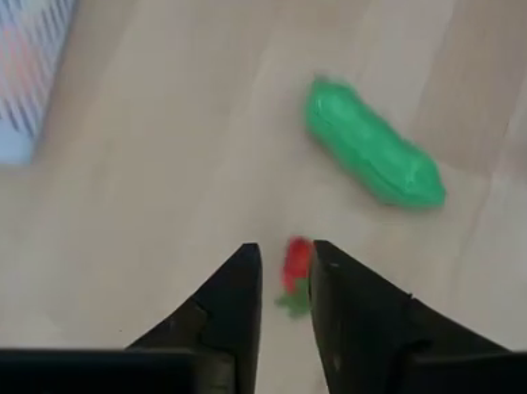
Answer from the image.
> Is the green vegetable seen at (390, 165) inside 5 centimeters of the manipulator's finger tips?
no
